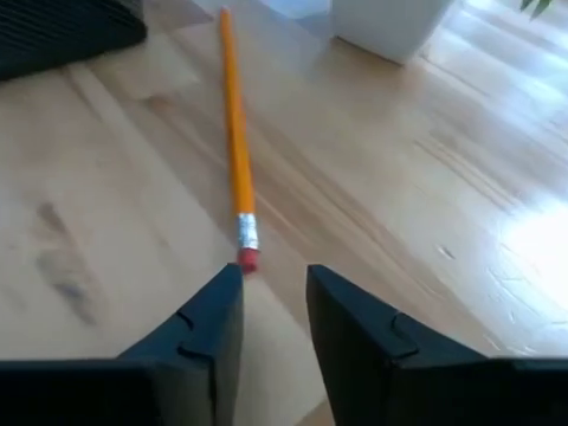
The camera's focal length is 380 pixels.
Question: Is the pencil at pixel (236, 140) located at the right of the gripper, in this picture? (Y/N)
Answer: N

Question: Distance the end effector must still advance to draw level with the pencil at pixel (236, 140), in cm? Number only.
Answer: 6.9

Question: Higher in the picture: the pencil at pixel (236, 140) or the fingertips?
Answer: the pencil at pixel (236, 140)

